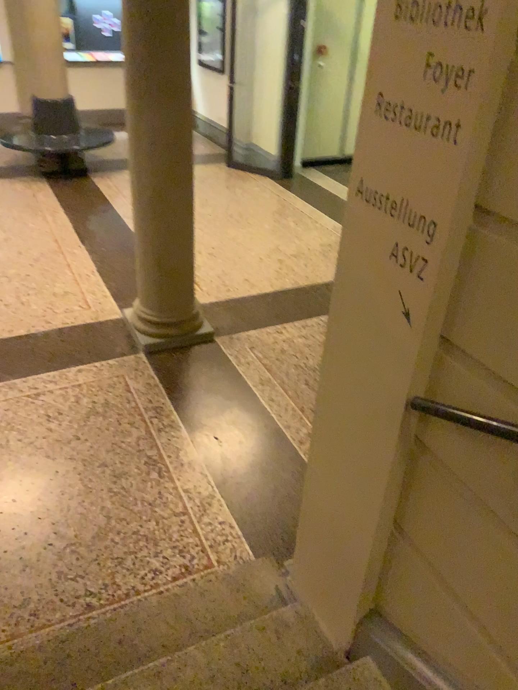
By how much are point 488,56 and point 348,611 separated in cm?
159

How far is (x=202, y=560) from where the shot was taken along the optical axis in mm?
2555

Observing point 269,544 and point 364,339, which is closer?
point 364,339

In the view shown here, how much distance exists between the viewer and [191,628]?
6.99 ft

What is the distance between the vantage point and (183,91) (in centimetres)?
330

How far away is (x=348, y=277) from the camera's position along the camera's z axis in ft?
4.90

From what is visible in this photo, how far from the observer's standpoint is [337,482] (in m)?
1.74

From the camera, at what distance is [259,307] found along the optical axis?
14.9 ft

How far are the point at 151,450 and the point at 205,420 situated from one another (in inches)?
15.1

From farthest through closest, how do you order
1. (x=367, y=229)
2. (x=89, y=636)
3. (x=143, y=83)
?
(x=143, y=83) → (x=89, y=636) → (x=367, y=229)

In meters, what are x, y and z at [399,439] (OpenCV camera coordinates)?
(0.36, 0.26, 1.46)

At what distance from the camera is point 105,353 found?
3.90m

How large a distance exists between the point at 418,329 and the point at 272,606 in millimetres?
1374

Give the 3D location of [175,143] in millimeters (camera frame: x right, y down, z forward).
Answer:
(-493, -1162, 3426)

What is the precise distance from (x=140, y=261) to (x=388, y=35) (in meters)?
2.89

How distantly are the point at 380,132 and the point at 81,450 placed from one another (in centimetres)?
248

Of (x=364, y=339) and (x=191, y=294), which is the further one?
(x=191, y=294)

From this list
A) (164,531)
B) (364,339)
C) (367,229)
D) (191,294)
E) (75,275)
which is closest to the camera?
(367,229)

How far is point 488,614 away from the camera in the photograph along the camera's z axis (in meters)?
1.32

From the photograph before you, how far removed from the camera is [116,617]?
224 cm

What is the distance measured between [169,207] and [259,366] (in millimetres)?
1198

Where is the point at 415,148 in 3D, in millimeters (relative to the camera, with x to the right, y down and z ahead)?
(324, -389, 1180)

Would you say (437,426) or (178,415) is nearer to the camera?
(437,426)
